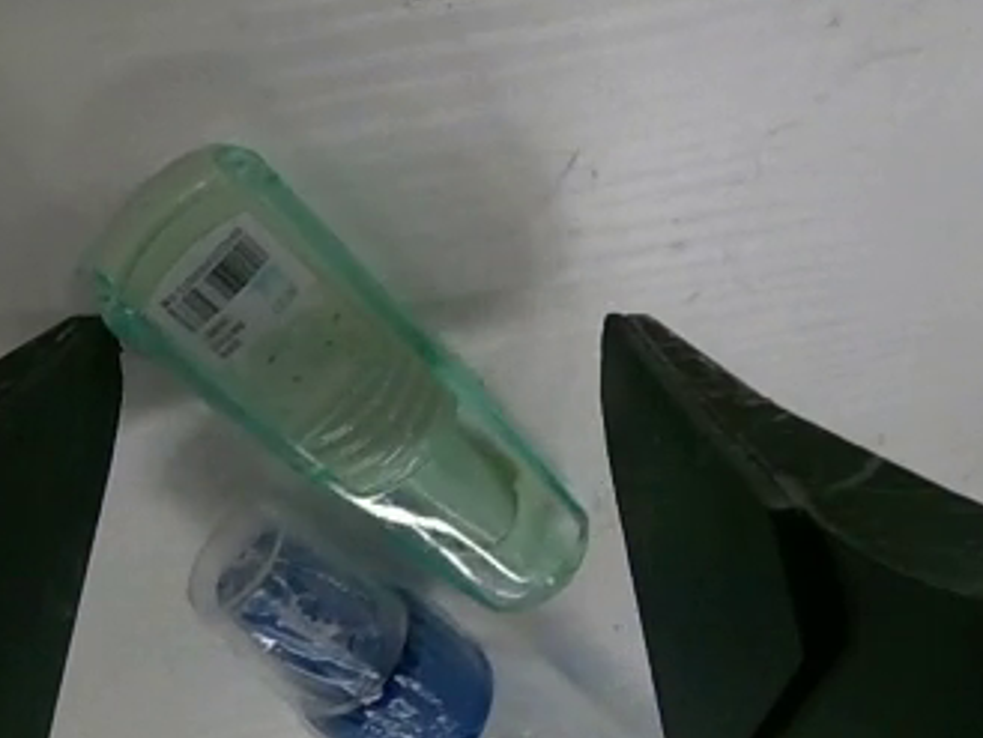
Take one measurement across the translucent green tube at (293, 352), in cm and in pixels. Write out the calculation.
Real size: about 7.9 cm
Edges: (135, 193), (540, 599)
Apparent size = sqrt((540 - 135)^2 + (599 - 193)^2) = 573 px
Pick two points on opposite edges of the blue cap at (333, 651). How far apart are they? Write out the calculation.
Real size: about 1.9 cm
Edges: (295, 699), (388, 586)
Apparent size = sqrt((388 - 295)^2 + (699 - 586)^2) = 146 px
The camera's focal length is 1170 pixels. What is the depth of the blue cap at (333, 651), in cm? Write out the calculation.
Depth = focal length * real size / apparent size = 1170 * 1.9 / 146 = 15.2 cm
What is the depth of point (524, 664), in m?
0.187
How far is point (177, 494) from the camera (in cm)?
16.2
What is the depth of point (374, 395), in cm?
14.2
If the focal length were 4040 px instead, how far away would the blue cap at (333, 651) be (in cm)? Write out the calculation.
Depth = focal length * real size / apparent size = 4040 * 1.9 / 146 = 52.6 cm
